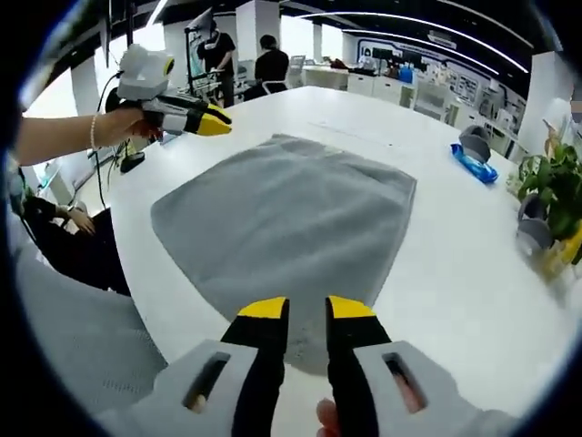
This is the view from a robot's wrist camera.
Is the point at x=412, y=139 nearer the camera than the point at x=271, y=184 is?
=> no
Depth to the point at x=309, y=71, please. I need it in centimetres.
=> 248.5
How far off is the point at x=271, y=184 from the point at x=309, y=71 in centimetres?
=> 312.6
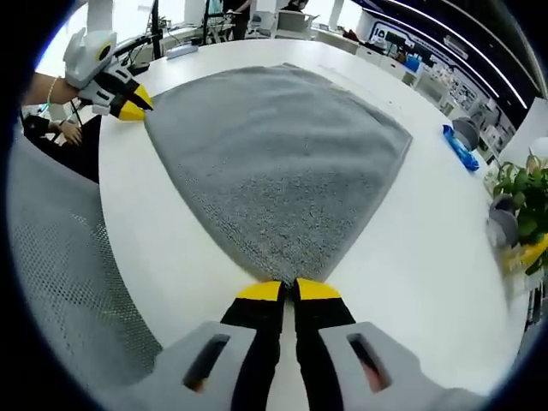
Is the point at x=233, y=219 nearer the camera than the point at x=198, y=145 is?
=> yes
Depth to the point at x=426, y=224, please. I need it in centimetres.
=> 17.0
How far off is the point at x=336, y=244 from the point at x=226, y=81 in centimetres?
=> 31.6
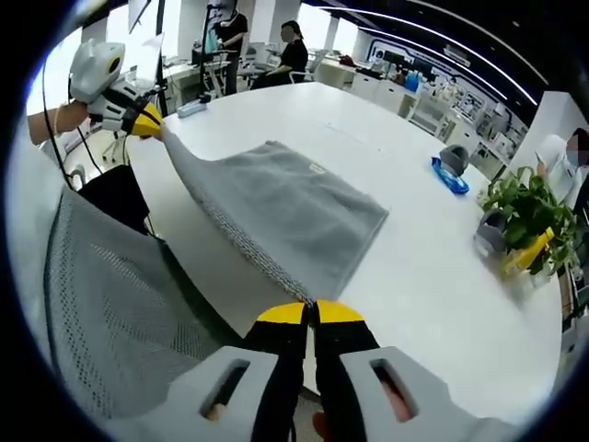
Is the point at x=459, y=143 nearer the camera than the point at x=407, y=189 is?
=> no
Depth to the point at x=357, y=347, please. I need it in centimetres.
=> 6.1
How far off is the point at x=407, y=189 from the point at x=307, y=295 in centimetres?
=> 44.1
